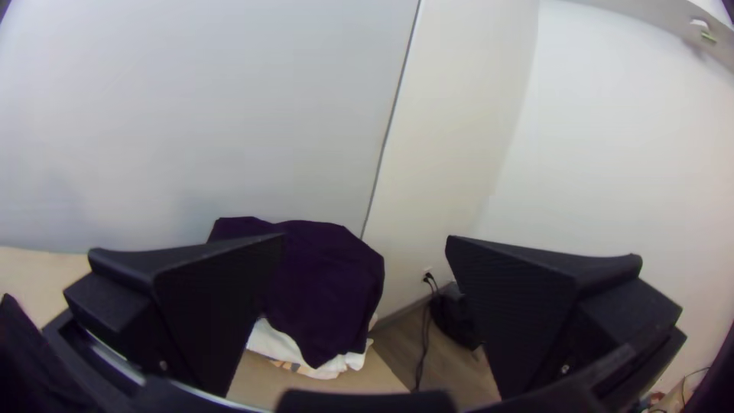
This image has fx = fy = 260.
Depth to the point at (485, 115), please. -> 105.8 centimetres.
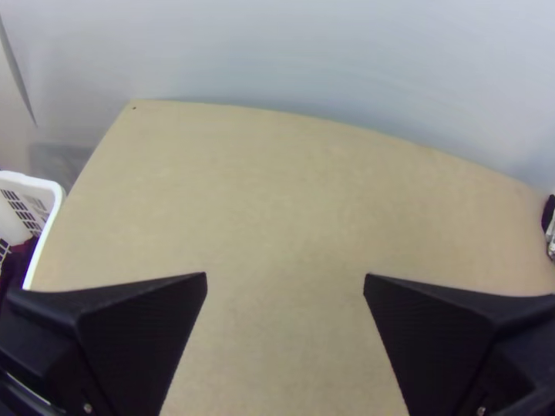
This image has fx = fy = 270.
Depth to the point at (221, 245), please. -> 31.2 centimetres.
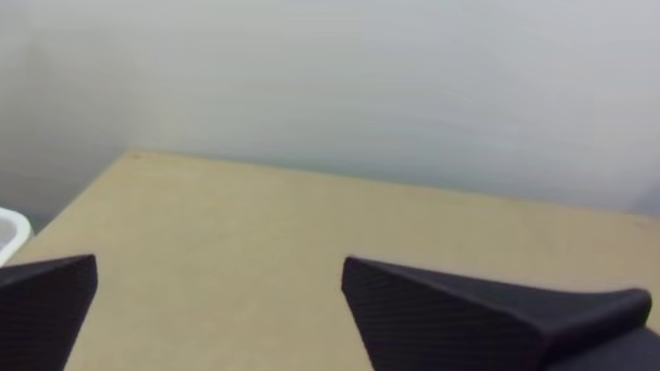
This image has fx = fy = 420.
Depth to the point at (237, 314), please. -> 31.7 centimetres.
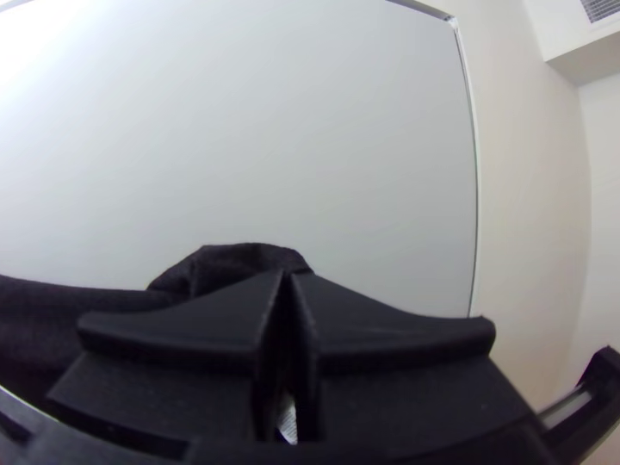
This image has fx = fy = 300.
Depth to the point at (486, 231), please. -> 70.7 centimetres.
